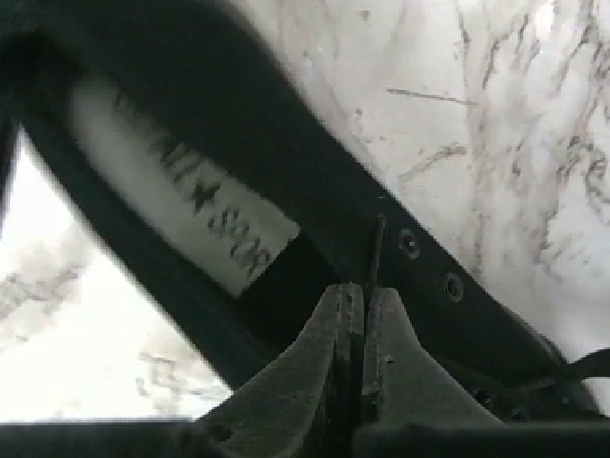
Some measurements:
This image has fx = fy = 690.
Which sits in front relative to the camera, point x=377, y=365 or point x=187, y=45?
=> point x=377, y=365
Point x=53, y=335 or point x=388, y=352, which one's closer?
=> point x=388, y=352
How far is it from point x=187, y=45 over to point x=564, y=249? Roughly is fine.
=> 15cm
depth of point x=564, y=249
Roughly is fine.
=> 24cm
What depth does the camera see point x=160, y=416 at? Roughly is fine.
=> 26cm
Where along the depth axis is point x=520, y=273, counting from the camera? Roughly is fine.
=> 24cm
